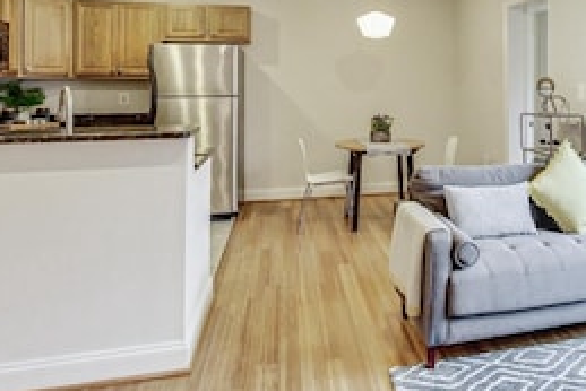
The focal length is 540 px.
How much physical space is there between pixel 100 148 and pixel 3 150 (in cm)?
36

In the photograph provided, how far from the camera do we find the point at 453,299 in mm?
2483

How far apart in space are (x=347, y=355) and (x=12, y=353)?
1.42 m

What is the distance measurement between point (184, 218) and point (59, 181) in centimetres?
53

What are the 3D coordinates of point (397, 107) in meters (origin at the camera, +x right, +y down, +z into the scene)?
(1.31, -1.08, 6.39)

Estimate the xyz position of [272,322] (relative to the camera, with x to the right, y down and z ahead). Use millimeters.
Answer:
(-50, 690, 3303)

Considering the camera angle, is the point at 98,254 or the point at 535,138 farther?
the point at 535,138

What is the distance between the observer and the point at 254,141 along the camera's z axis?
21.2 feet

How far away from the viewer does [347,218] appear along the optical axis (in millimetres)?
5518

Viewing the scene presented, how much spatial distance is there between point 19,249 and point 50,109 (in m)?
3.65

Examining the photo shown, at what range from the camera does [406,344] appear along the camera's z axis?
2.86 meters

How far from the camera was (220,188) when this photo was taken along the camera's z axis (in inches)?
225

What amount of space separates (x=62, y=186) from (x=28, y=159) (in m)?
0.17

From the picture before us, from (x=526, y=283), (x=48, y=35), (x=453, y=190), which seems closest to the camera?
(x=526, y=283)

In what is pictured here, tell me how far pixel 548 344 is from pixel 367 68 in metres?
4.32

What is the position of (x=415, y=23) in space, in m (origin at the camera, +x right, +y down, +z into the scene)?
(1.49, -2.09, 6.16)

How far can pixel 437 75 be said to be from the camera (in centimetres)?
629

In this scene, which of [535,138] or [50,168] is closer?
[50,168]

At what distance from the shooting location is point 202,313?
337 cm

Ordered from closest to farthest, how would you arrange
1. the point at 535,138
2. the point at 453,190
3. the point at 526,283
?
the point at 526,283
the point at 453,190
the point at 535,138

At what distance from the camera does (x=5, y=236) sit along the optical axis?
275 cm

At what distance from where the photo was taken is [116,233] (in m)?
2.77

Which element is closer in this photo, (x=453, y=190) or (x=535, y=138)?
(x=453, y=190)
